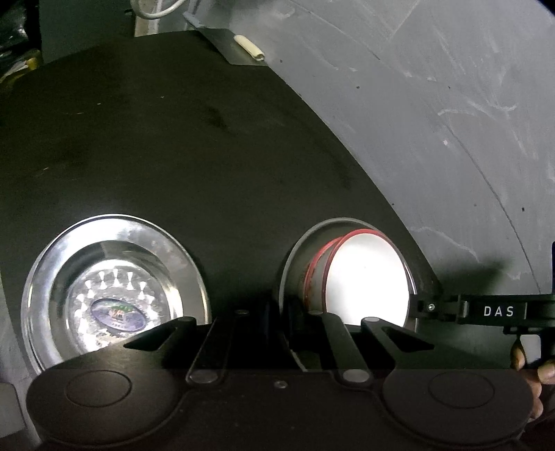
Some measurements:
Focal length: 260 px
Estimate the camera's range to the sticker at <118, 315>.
about 15.2 cm

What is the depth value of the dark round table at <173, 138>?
about 24.7 cm

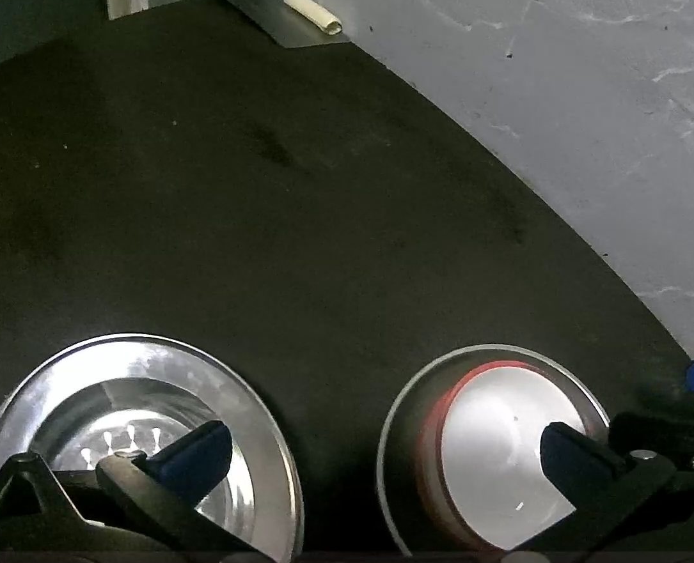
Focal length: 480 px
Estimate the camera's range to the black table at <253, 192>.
about 30.3 cm

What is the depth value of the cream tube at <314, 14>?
about 46.0 cm

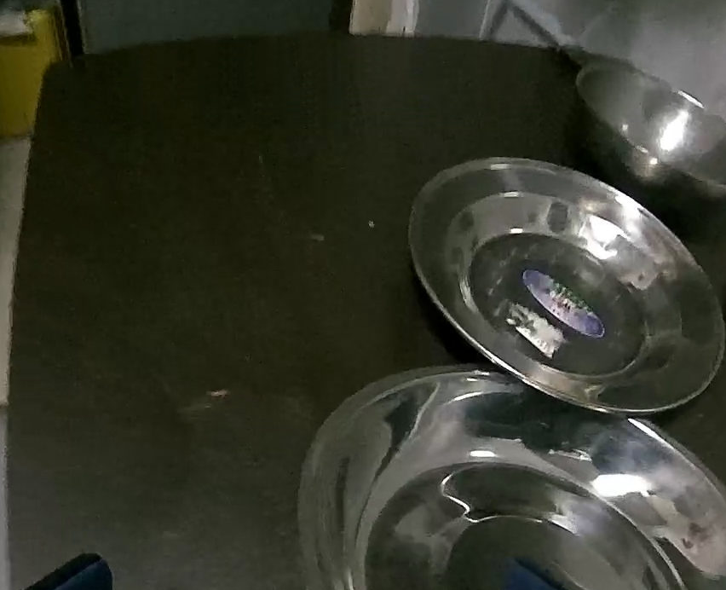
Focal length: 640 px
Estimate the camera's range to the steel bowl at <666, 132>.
about 37.8 cm

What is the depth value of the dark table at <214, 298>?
about 25.9 cm

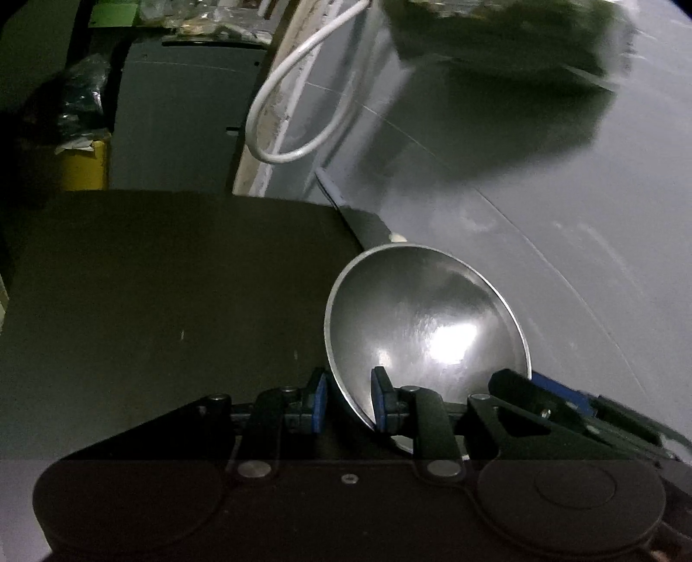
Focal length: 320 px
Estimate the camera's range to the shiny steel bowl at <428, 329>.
about 19.1 cm

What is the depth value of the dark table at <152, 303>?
about 22.7 cm

